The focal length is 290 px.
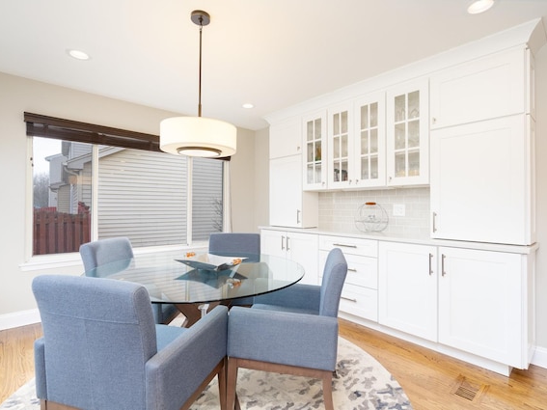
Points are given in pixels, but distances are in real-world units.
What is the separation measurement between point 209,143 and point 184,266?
1.07 metres

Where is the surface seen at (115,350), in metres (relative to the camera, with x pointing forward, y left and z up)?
(1.12, 0.61, -0.56)

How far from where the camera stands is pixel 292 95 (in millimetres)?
3466

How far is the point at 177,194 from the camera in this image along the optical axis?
4212 mm

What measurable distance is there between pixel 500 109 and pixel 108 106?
13.0 feet

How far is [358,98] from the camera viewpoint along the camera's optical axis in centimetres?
319

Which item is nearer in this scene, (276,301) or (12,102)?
(276,301)

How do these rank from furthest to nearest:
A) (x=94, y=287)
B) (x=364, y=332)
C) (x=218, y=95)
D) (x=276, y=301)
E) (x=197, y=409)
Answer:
1. (x=218, y=95)
2. (x=364, y=332)
3. (x=276, y=301)
4. (x=197, y=409)
5. (x=94, y=287)

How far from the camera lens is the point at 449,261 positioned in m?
2.39

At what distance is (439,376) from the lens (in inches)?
84.8

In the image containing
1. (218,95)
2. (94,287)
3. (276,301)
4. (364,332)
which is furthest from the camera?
(218,95)

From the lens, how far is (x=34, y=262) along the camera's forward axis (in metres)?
3.04

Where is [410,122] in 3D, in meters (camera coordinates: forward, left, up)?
(2.77, -1.30, 0.79)

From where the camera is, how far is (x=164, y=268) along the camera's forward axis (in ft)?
7.53

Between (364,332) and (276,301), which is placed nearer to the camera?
(276,301)

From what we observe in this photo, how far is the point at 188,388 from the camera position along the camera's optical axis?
128 centimetres

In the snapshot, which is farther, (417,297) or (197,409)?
(417,297)

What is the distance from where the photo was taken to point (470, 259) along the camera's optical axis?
2.29 metres

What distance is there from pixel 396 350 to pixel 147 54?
10.9ft

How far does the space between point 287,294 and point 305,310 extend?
16 cm

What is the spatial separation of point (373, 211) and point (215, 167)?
8.29 ft

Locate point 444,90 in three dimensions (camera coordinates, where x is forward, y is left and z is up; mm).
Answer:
(2531, -1473, 991)

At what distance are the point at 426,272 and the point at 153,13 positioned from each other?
287cm
